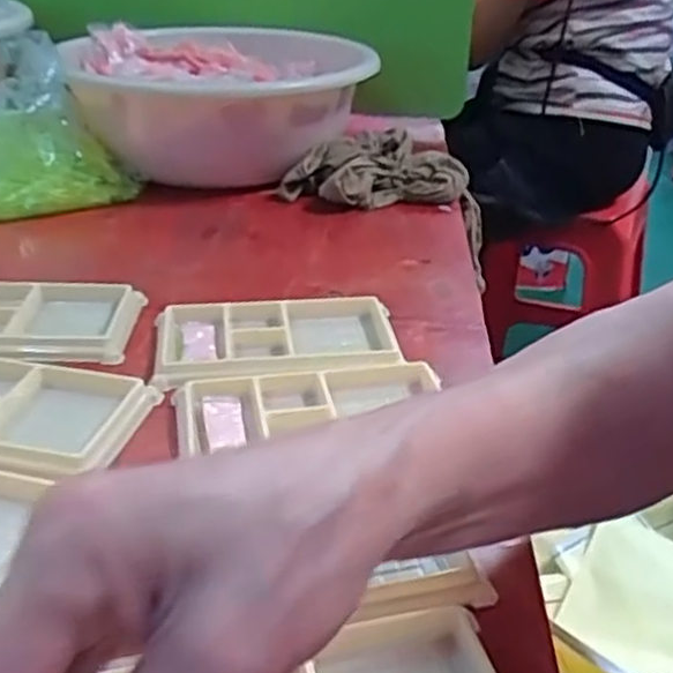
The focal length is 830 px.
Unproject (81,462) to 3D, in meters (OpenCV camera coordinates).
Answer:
(-0.112, 0.055, 0.362)

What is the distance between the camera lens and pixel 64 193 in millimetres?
633

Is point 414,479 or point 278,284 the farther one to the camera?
point 278,284

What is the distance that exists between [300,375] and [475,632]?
0.569 ft

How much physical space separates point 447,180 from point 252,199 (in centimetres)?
16.3

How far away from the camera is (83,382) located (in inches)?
16.65

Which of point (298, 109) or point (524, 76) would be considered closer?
point (298, 109)

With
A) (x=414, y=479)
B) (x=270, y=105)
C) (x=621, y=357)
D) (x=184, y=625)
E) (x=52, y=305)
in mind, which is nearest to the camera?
(x=184, y=625)

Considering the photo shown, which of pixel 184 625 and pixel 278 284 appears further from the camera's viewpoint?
pixel 278 284

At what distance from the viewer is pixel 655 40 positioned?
126.1 centimetres

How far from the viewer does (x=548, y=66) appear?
1.242 m

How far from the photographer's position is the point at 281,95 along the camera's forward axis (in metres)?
0.631

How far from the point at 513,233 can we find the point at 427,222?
0.691m

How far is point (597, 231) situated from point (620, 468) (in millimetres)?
1075

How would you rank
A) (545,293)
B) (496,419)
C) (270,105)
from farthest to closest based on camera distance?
(545,293) → (270,105) → (496,419)

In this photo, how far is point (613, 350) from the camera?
29.7 centimetres

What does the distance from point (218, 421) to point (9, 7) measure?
1.923ft

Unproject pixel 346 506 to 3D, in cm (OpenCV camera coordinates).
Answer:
(0.2, 4.0, 19.6)

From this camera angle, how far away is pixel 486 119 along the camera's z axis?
1.299 metres

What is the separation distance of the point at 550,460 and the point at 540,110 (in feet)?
3.507

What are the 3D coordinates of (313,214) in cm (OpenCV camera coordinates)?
(-1.8, -9.7, 65.8)

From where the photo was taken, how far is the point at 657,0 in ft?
4.051

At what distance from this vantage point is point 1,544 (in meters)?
0.327
